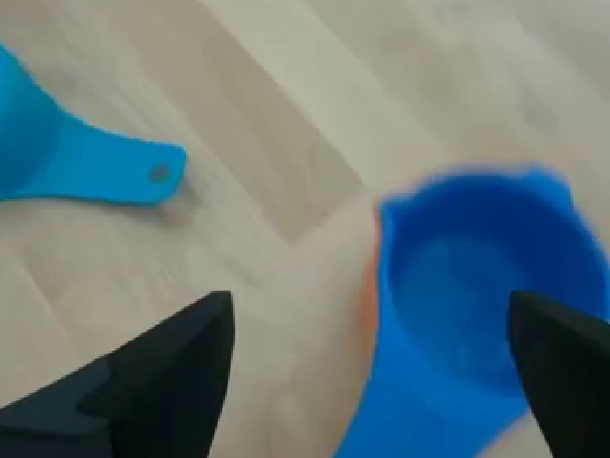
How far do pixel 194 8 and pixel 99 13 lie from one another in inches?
1.91

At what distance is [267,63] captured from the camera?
0.874 feet

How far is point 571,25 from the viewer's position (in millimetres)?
294

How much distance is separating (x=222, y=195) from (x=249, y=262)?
1.36 inches

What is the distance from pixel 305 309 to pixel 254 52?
13.6 cm

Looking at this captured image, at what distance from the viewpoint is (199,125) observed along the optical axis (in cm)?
24.9

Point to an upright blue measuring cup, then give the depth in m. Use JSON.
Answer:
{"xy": [494, 275], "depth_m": 0.213}

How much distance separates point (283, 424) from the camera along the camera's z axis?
7.88 inches

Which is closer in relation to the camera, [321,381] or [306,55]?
[321,381]

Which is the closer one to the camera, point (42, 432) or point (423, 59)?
point (42, 432)

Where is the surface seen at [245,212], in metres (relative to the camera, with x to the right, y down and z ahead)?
(-0.026, -0.007, 0.233)

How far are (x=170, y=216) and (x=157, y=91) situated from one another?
0.220ft

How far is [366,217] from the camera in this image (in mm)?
237

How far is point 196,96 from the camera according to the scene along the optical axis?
0.255 metres

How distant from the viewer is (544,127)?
26.4cm

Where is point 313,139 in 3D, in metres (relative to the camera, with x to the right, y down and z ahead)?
(0.004, -0.043, 0.251)

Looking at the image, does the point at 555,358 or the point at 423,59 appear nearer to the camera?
the point at 555,358

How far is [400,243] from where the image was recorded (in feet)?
0.641
